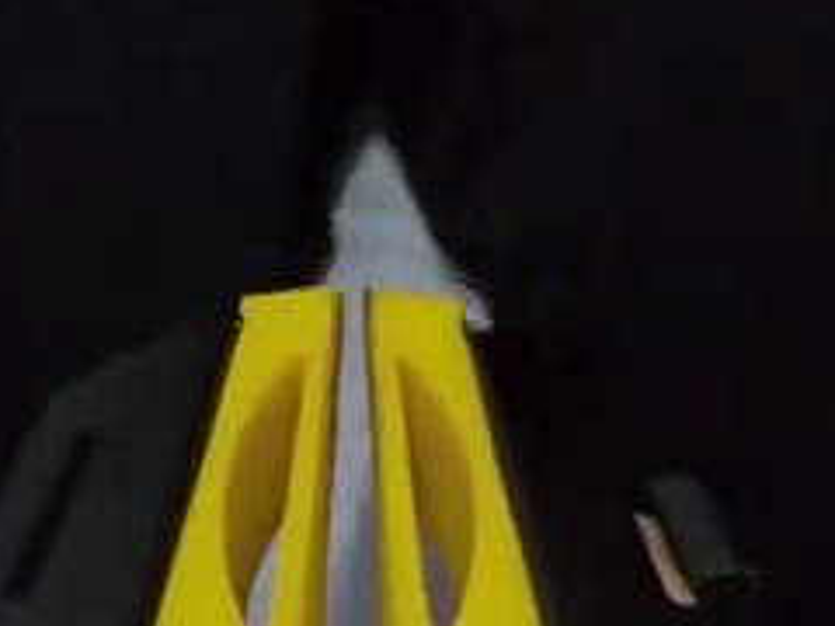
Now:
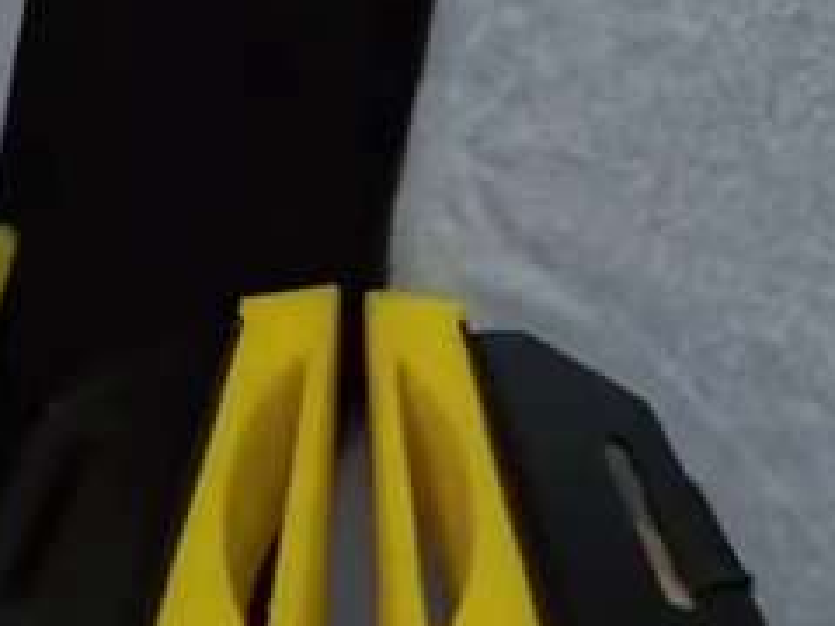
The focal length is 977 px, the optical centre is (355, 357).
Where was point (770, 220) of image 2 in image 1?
out of view
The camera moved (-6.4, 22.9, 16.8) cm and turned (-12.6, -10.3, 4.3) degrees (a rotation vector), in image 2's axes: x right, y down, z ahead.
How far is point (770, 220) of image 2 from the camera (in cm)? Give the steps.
Match in image 1: out of view, so can't triangulate
Estimated depth ≈ 18.1 cm
